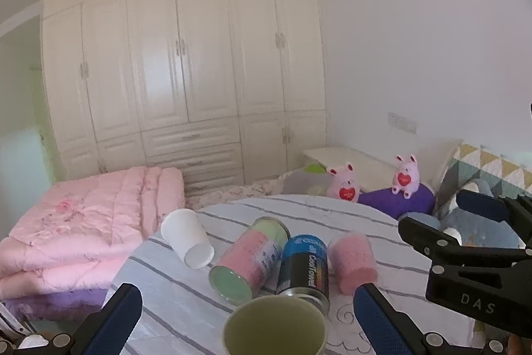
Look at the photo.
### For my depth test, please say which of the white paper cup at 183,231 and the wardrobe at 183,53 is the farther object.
The wardrobe.

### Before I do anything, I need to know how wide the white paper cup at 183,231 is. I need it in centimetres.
5.8 centimetres.

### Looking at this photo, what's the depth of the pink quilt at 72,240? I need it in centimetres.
77.5 centimetres.

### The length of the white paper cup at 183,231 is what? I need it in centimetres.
10.3 centimetres.

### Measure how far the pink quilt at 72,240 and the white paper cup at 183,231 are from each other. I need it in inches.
26.0 inches.

